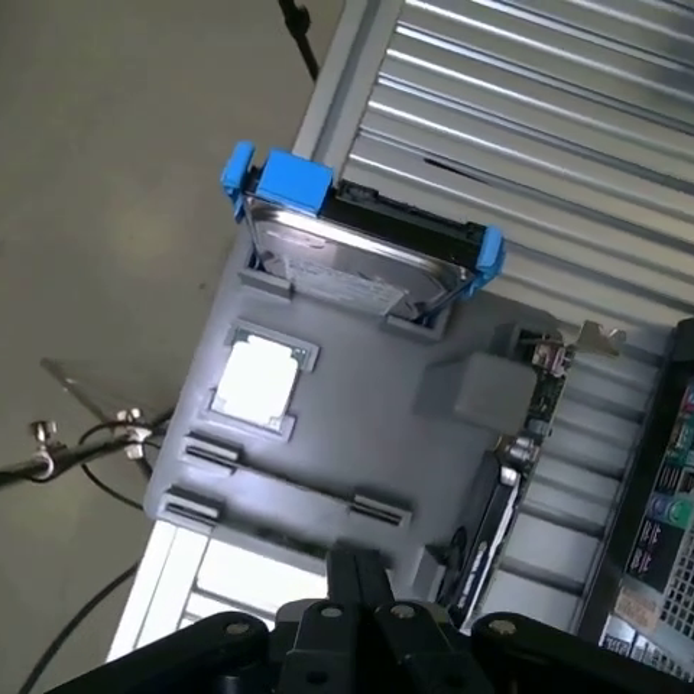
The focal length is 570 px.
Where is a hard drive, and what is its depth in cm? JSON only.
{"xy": [349, 246], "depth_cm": 22.7}
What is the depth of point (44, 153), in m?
1.30
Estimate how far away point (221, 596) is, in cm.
36.8
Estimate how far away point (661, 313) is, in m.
0.38
